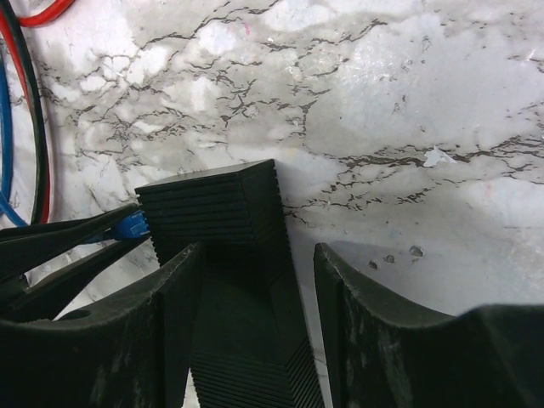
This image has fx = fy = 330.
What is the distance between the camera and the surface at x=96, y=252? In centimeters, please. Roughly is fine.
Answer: 18 cm
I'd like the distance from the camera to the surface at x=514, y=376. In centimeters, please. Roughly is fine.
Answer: 3 cm
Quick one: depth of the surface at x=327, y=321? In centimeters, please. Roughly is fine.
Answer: 11 cm
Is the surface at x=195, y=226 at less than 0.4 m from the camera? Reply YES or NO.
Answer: YES
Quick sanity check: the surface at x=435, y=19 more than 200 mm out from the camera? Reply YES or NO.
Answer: NO
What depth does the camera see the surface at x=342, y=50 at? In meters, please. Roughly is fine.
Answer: 0.13 m
